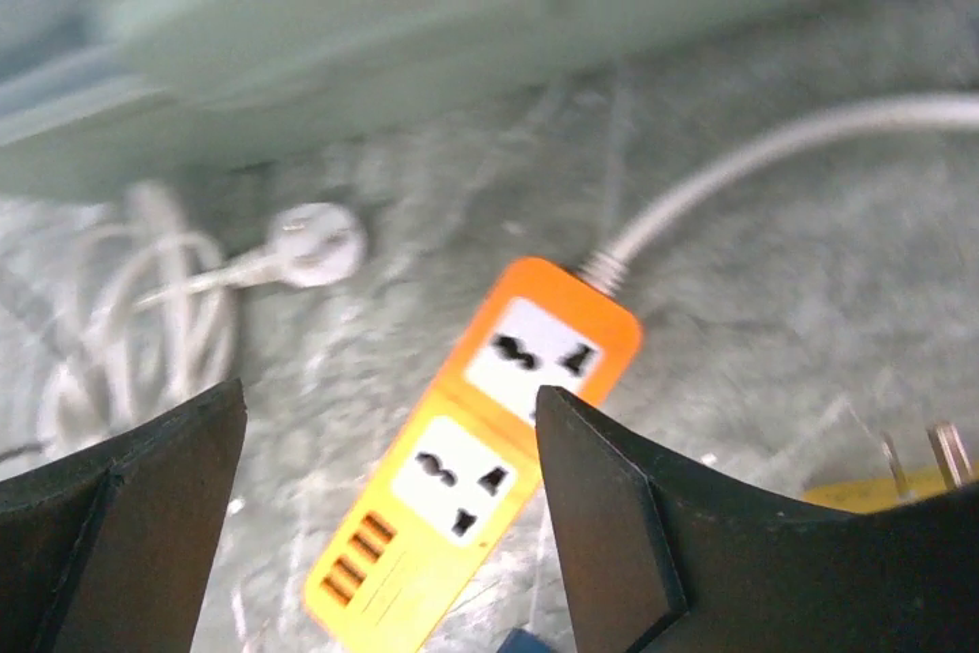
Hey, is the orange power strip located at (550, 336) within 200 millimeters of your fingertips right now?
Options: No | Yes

Yes

